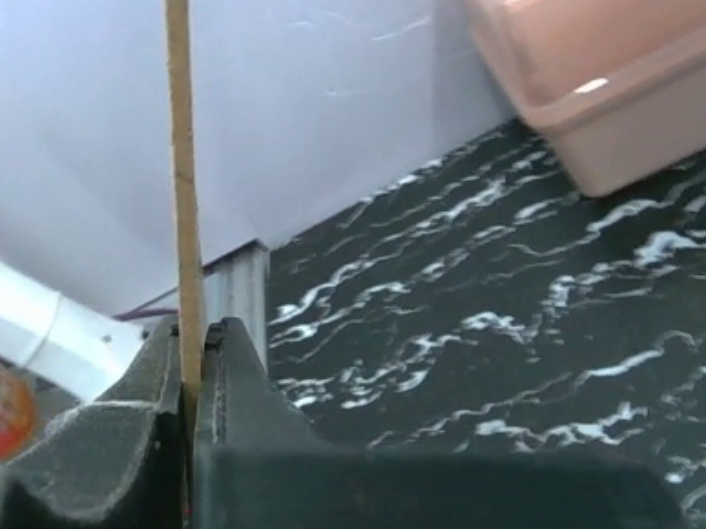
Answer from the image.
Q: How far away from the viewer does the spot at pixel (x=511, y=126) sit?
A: Around 84 cm.
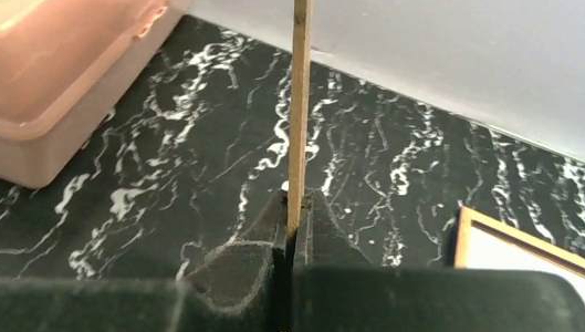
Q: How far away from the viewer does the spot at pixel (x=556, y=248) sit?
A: Around 62 cm.
